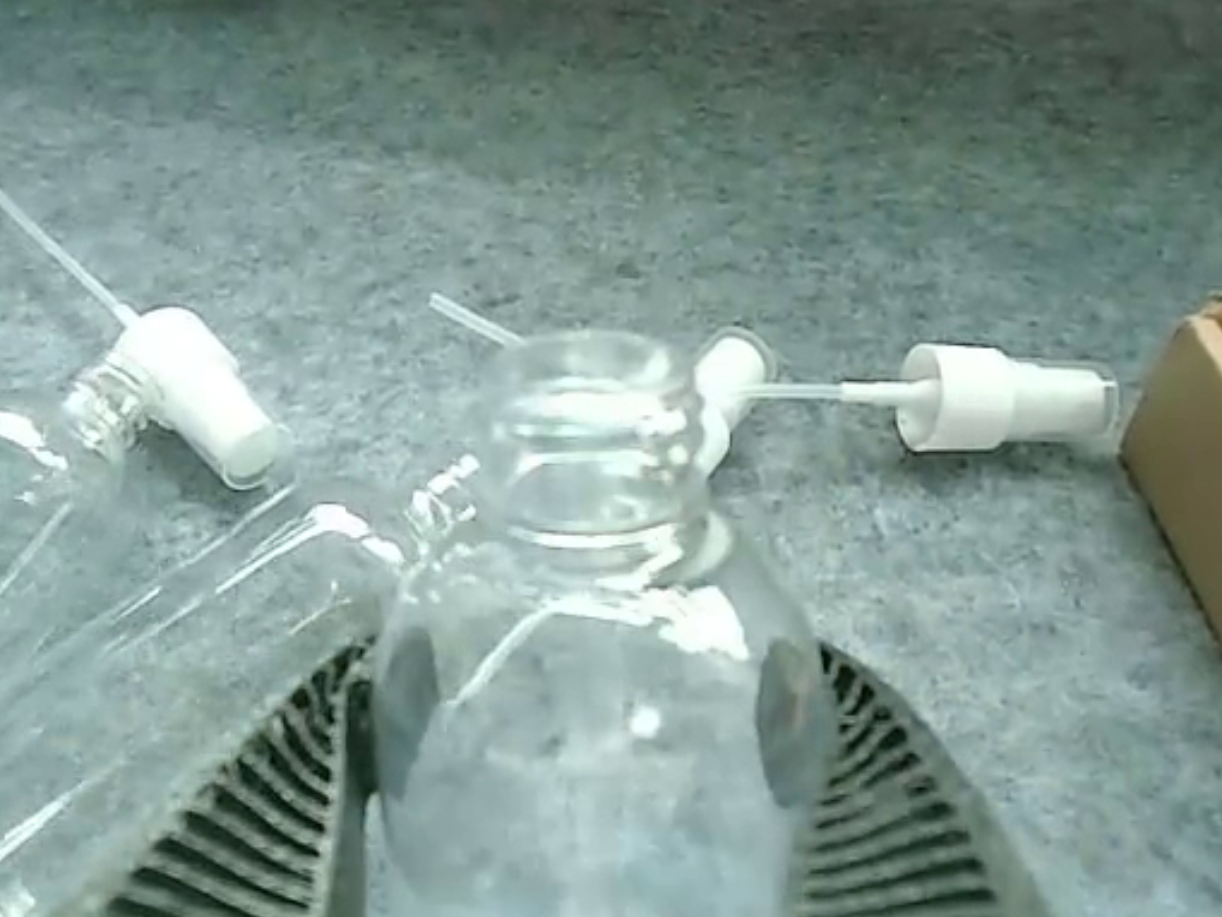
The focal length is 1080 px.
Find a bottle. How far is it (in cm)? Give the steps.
Pixel: (656, 709)
Edge pixels: (375, 675), (819, 675)
Size in the image = 819 - 375 = 444 px
Actual size ≈ 4.5 cm
Depth = focal length * actual size / size in the image = 1080 * 4.5 / 444 = 10.9 cm
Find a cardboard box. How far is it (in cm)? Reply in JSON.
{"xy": [1218, 462], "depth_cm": 20.4}
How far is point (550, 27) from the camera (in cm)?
35.3
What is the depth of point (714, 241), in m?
0.287
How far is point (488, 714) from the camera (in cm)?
10.3
